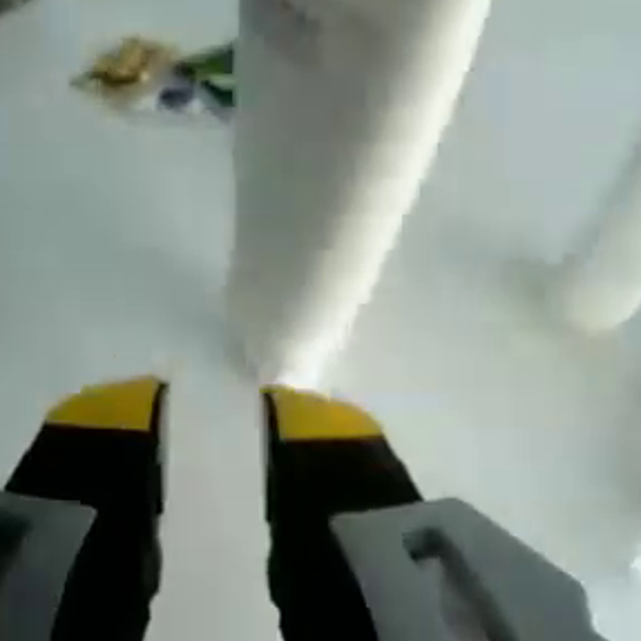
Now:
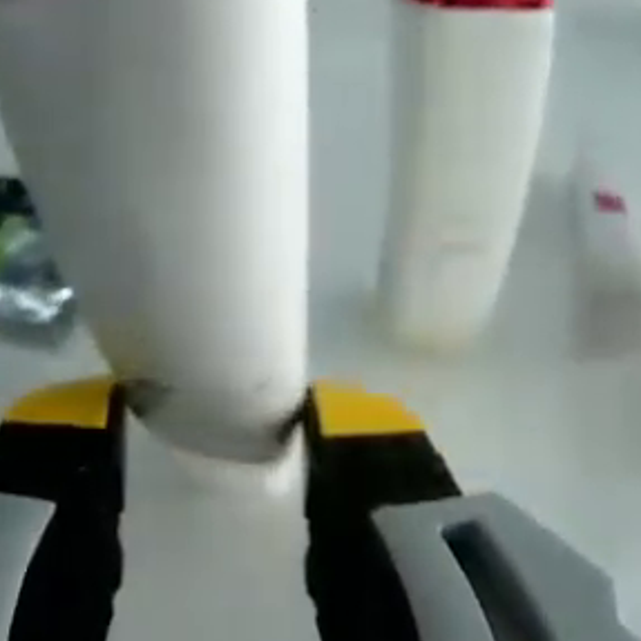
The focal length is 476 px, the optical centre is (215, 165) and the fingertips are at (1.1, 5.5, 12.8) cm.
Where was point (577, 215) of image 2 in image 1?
out of view
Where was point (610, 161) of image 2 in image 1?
out of view
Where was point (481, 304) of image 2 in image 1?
[607, 323]
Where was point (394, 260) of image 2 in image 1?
[576, 254]
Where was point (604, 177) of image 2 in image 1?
out of view
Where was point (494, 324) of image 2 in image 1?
[608, 344]
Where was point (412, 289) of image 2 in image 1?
[576, 280]
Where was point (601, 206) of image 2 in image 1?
out of view
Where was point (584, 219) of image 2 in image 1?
out of view
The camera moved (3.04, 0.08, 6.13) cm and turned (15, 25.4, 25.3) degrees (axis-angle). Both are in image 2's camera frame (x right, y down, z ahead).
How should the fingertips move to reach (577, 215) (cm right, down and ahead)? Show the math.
Match in image 1: out of view, so can't triangulate
Depth: about 16.6 cm
Right of the camera: about 16.1 cm
Down from the camera: about 2.2 cm
Offset = (right, down, depth) - fingertips = (16.1, 2.2, 16.6) - (1.1, 5.5, 12.8) = (15.0, -3.3, 3.8) cm
Is that point where the fingertips would close? no
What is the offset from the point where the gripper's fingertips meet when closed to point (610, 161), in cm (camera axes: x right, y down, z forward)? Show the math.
Match in image 1: out of view, so can't triangulate
Depth: about 21.9 cm
Right of the camera: about 24.4 cm
Down from the camera: about -0.2 cm
Offset = (right, down, depth) - fingertips = (24.4, -0.2, 21.9) - (1.1, 5.5, 12.8) = (23.3, -5.7, 9.1) cm
Is that point where the fingertips would close? no
